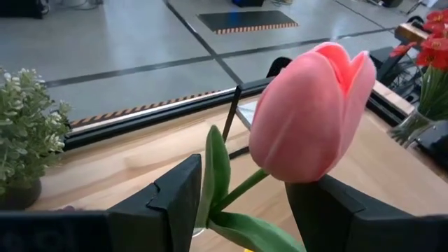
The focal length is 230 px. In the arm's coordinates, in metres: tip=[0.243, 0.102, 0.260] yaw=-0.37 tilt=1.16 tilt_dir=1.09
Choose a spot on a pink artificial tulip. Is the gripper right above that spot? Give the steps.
Pink artificial tulip: pixel (308, 115)
Going straight down, the gripper lands at: (246, 167)
Error right in the picture ~ 0.002 m
Error up in the picture ~ -0.016 m (as if seen from straight overhead; perspective puts the point's pixel above the landing spot)
Picture right, in the arm's axes = (cos(yaw), sin(yaw)) = (cos(-0.37), sin(-0.37)) = (0.932, -0.362)
Picture up, in the arm's axes = (-sin(yaw), cos(yaw)) = (0.362, 0.932)
Move = error right * picture right + error up * picture up = 0.002 * (0.932, -0.362) + (-0.016) * (0.362, 0.932) = (-0.004, -0.016) m
Target = tip + move = (0.243, 0.102) + (-0.004, -0.016) = (0.239, 0.086) m
Distance to move = sqrt((-0.004)**2 + (-0.016)**2) = 0.016 m
Lined up (within 0.02 m)? 0.016 < 0.02, so yes
